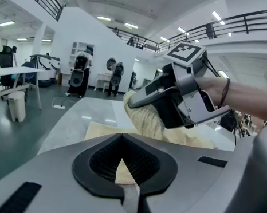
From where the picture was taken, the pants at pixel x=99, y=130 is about 0.26 metres away.
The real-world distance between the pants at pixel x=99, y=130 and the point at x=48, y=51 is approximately 6.89 metres.
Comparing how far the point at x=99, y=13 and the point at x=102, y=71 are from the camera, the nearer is the point at x=102, y=71.
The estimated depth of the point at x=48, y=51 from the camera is 3.16 metres.
